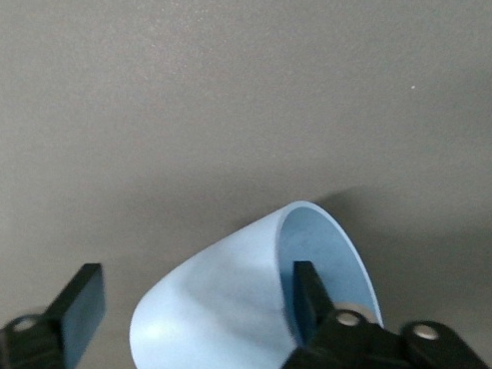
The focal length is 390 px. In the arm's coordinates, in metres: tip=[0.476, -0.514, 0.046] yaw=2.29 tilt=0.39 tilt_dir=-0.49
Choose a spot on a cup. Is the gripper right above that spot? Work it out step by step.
Cup: at (230, 300)
Spot straight below the gripper: (199, 292)
Error right in the picture ≈ 0.019 m
Error up in the picture ≈ 0.010 m (as if seen from straight overhead; perspective puts the point's pixel below the landing spot)
Picture right, in the arm's axes = (cos(yaw), sin(yaw)) = (cos(2.29), sin(2.29)) = (-0.659, 0.752)
Picture up, in the arm's axes = (-sin(yaw), cos(yaw)) = (-0.752, -0.659)
Move = error right * picture right + error up * picture up = 0.019 * (-0.659, 0.752) + 0.010 * (-0.752, -0.659) = (-0.020, 0.008) m
New position = tip + move = (0.476, -0.514) + (-0.020, 0.008) = (0.456, -0.506) m
Distance to move = sqrt((-0.020)^2 + 0.008^2) = 0.022 m
Lined up (within 0.02 m)? 0.022 >= 0.02, so no
